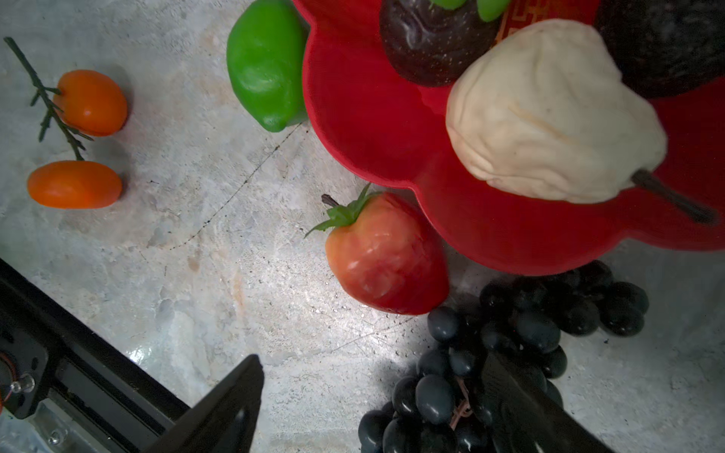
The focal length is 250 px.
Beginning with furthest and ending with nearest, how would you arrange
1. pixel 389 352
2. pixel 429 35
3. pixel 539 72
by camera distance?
pixel 389 352 > pixel 429 35 > pixel 539 72

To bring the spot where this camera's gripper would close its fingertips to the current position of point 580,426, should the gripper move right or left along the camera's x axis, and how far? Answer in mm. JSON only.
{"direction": "right", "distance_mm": 53}

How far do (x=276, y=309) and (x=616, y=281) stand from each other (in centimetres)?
21.4

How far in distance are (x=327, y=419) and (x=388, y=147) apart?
0.580 feet

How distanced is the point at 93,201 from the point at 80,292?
9.0 cm

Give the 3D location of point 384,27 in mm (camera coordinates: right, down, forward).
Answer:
(5, -90, 125)

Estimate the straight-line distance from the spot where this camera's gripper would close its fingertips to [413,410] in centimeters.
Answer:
5.3

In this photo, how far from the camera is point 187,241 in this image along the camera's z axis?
195mm

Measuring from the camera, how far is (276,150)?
0.180 meters

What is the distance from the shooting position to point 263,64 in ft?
0.433

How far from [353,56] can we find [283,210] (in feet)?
0.336

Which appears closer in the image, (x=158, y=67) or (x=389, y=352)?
(x=389, y=352)

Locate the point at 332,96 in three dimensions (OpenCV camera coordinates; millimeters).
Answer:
(-20, -59, 126)

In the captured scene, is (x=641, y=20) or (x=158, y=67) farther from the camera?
(x=158, y=67)

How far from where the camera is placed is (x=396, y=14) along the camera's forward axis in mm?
117

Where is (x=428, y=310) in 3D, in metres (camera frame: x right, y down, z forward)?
(0.032, 0.048, 0.149)

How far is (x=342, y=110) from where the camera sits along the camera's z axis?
0.127 m

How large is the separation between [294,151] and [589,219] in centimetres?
16.9

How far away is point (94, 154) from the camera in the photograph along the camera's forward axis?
20.8 centimetres

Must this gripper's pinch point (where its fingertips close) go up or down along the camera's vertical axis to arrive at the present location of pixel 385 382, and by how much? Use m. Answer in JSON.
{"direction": "down", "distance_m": 0.050}

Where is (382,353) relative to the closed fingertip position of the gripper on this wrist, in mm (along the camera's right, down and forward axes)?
(8, 31, 76)

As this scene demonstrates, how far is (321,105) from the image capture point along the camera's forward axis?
0.123 m

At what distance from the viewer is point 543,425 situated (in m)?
0.064

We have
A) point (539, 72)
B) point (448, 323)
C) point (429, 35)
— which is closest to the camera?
point (539, 72)

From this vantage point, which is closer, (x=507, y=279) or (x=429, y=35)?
(x=429, y=35)

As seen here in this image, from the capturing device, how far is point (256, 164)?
183 mm

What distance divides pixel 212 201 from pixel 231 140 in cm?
4.5
